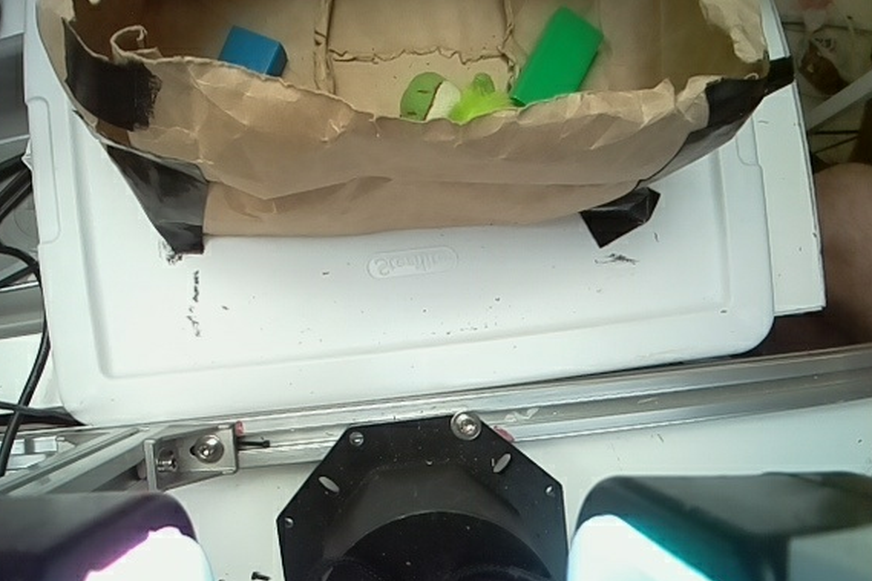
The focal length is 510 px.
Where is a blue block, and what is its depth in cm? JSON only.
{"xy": [247, 49], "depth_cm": 27.3}
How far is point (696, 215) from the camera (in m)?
0.285
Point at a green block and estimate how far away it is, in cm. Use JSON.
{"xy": [560, 62], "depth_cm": 26.8}
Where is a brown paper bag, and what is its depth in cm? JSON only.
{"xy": [350, 31], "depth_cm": 28.4}
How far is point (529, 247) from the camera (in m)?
0.281
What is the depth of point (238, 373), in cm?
27.4
